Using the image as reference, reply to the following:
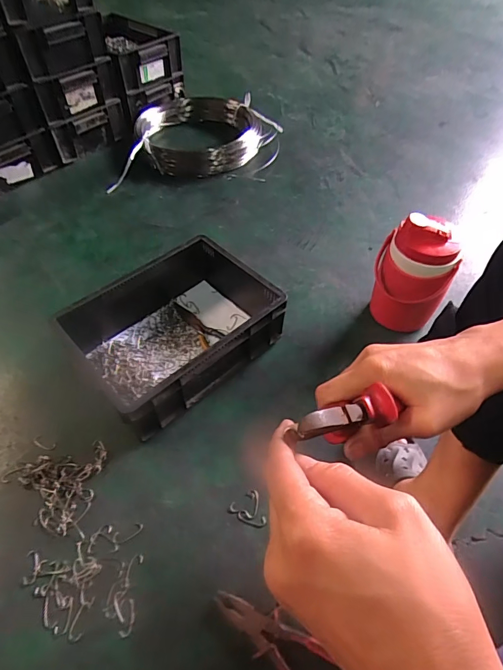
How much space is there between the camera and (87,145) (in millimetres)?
1201

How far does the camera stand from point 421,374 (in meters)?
0.255

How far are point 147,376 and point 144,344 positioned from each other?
7.8 centimetres

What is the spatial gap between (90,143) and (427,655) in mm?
1388

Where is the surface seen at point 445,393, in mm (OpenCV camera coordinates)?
(122, 37, 250)

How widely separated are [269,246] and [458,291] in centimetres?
43.2

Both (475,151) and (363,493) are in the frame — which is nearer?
(363,493)

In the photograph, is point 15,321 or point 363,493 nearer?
point 363,493

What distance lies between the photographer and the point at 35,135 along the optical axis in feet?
3.532

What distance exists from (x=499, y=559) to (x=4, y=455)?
2.457 feet

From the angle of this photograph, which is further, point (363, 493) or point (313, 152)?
point (313, 152)

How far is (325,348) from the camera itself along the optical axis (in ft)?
2.519

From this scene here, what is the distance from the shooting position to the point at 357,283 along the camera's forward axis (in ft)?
2.846

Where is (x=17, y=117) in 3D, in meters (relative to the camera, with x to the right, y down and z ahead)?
(-0.599, -0.558, 1.020)

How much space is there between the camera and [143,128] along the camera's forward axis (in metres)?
1.208

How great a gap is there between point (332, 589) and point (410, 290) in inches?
24.54

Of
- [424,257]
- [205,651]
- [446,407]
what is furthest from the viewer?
[424,257]

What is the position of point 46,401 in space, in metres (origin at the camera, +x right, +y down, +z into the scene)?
(-0.362, 0.119, 0.706)

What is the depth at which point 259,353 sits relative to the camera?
74.6 cm

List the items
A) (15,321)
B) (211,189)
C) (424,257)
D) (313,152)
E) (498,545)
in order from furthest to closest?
(313,152) → (211,189) → (15,321) → (424,257) → (498,545)

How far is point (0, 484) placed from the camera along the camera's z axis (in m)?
0.606

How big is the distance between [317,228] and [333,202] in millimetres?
129

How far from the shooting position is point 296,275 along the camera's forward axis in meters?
0.887
